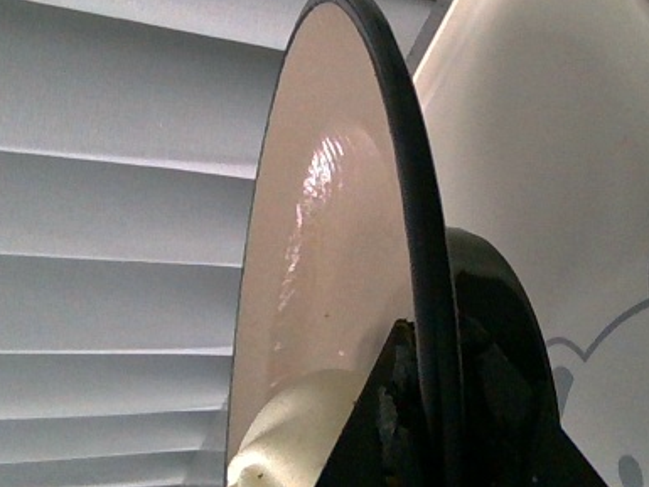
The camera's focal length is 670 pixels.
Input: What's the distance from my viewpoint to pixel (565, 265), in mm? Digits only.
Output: 221
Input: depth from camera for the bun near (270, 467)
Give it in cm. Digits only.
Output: 16.2
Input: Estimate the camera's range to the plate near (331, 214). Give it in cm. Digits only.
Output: 20.2
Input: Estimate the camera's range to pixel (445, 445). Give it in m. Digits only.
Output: 0.074
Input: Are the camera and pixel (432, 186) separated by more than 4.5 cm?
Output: yes
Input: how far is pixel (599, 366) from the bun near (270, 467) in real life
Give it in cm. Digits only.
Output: 10.5
